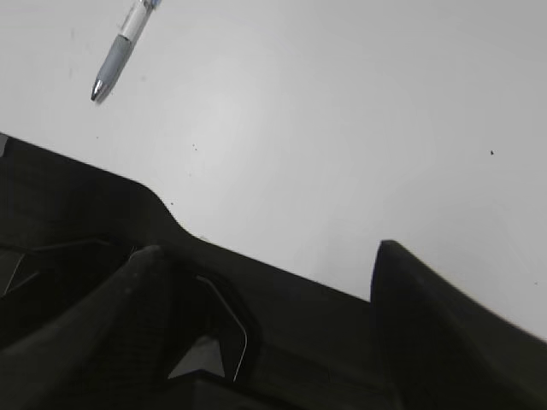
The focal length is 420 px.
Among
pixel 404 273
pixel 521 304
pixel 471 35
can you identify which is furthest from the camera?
pixel 471 35

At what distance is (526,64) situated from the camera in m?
0.318

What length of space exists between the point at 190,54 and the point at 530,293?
30.2cm

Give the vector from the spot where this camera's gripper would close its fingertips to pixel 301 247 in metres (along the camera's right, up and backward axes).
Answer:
(0.020, -0.016, -0.180)

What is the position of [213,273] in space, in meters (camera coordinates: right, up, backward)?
(-0.046, -0.063, -0.313)

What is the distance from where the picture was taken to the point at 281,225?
30.5cm

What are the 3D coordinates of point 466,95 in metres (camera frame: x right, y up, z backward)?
(0.142, 0.070, -0.316)

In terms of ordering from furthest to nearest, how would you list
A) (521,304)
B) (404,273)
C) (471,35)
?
(471,35)
(521,304)
(404,273)

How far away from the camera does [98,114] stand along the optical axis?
1.060 ft

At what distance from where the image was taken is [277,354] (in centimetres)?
30.0

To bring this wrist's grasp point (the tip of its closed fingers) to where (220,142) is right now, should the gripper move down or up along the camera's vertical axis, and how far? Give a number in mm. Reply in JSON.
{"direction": "up", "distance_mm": 61}

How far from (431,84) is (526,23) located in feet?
0.293

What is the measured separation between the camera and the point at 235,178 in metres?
0.311

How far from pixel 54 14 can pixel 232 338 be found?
28.8cm

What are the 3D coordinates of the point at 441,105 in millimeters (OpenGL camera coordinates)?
(124, 63, -315)

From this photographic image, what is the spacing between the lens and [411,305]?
94mm

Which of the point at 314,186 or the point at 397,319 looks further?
the point at 314,186

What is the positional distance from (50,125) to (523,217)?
1.165 feet

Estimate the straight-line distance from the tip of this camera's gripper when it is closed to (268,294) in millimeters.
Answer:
189

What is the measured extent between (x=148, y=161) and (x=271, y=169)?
0.093m

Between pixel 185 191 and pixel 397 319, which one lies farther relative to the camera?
pixel 185 191

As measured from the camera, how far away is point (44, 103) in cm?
32.6

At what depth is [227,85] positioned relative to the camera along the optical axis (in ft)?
1.058

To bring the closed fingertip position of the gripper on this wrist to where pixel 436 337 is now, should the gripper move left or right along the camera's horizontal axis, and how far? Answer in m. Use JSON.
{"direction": "right", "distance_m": 0.033}

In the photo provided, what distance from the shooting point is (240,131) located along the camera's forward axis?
0.317 m

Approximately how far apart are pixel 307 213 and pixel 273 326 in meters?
0.084
